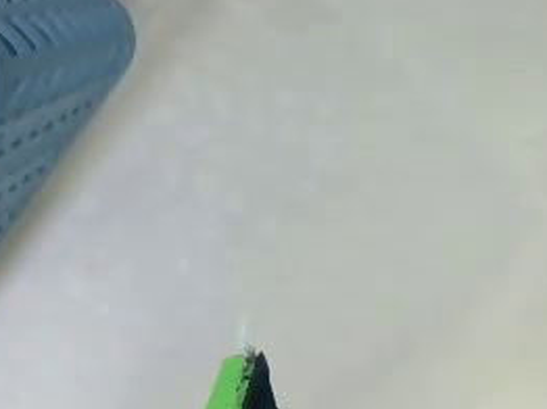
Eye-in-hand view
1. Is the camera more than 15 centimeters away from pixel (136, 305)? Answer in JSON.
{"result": true}
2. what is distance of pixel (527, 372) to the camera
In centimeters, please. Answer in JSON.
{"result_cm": 29.9}
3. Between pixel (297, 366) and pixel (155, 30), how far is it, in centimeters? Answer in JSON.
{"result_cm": 14.9}
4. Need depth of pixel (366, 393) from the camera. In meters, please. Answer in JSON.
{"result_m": 0.314}
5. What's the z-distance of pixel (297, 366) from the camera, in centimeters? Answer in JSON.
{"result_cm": 31.5}
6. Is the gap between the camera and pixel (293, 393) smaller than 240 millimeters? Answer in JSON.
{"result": false}
